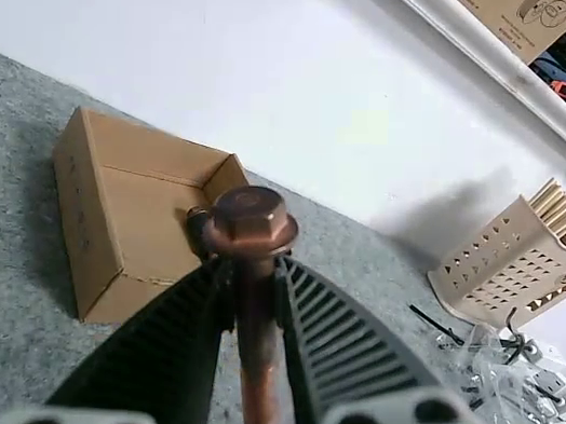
* **farthest of the spot at (480, 16) and the spot at (318, 160):** The spot at (318, 160).
* **the spot at (226, 58) or the spot at (86, 422) farther away:** The spot at (226, 58).
* **further back: the spot at (410, 405) or the spot at (236, 15):** The spot at (236, 15).
* **the spot at (96, 392) observed depth:** 8.6 cm.
* **real distance the spot at (236, 15) to the spot at (86, 422):** 42.1 cm.
